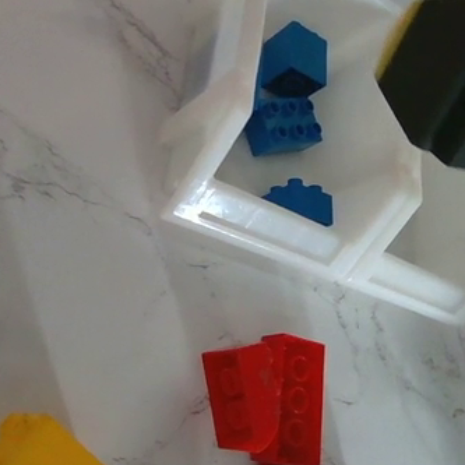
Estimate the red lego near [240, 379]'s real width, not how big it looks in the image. 1.4 in.
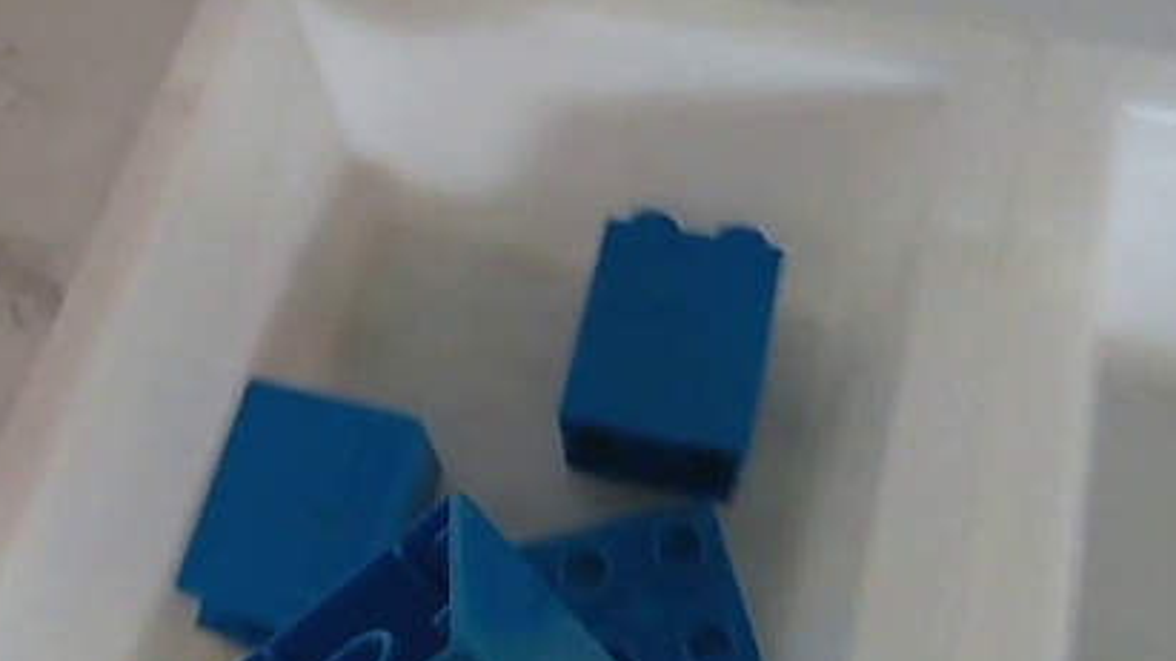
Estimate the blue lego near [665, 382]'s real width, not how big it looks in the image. 1.2 in.
